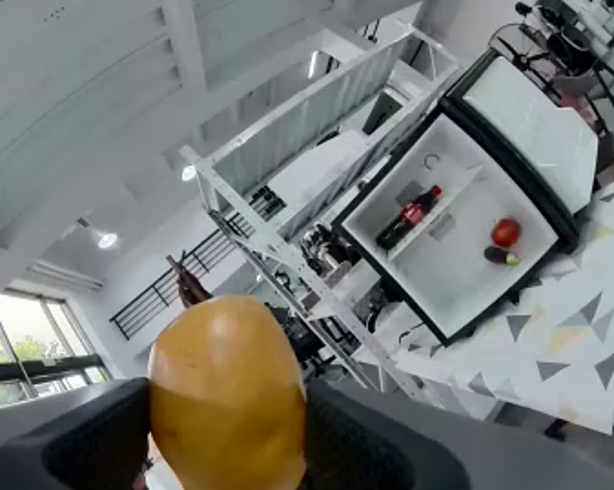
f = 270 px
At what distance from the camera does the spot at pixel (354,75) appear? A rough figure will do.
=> Roughly 162 centimeters from the viewpoint.
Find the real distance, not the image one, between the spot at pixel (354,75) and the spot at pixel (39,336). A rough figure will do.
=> About 596 centimeters apart.
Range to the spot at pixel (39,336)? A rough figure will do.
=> I'd say 328 centimeters.
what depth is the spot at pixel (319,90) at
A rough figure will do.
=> Roughly 140 centimeters from the viewpoint.
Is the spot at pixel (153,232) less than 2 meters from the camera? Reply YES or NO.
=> NO
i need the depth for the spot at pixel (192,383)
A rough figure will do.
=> I'd estimate 9 centimeters.
